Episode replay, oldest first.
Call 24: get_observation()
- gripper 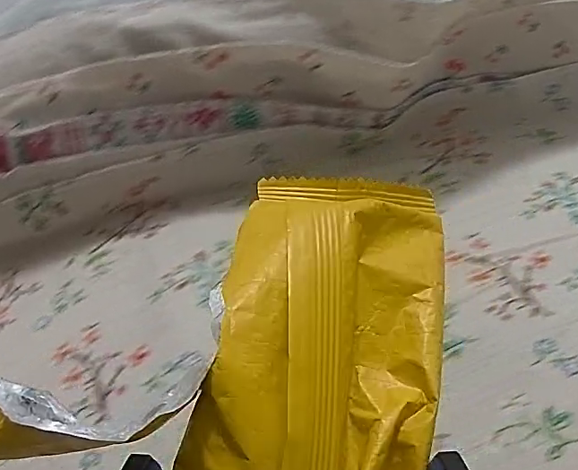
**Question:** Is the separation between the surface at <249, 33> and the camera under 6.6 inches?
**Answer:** no

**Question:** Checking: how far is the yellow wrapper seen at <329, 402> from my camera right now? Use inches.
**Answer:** 4.1

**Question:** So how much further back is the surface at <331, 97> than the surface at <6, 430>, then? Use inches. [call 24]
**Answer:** 8.6

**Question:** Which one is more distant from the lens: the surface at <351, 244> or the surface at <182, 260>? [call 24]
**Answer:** surface at <182, 260>

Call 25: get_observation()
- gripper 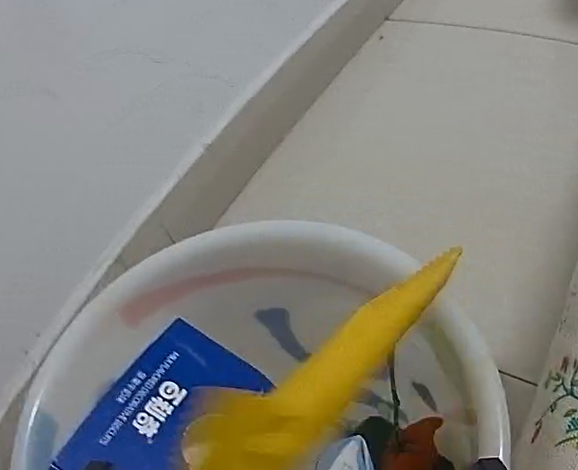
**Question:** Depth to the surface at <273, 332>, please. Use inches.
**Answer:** 11.0

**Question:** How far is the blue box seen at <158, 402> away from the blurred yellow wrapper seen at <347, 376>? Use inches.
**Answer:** 3.5

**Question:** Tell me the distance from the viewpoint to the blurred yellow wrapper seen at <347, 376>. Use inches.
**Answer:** 6.3

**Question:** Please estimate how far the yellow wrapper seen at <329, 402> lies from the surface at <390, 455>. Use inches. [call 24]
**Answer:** 0.6

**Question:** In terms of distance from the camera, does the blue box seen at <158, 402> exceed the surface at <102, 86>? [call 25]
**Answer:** no

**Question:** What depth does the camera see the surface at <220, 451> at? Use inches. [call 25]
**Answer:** 5.9

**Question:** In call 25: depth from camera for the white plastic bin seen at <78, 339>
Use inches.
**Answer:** 8.7

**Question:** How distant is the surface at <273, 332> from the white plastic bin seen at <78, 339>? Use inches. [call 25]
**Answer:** 4.0

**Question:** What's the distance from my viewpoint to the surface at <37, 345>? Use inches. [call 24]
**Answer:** 10.5

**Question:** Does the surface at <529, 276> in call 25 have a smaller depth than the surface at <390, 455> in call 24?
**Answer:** no

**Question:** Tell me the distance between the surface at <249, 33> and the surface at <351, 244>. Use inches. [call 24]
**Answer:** 8.3

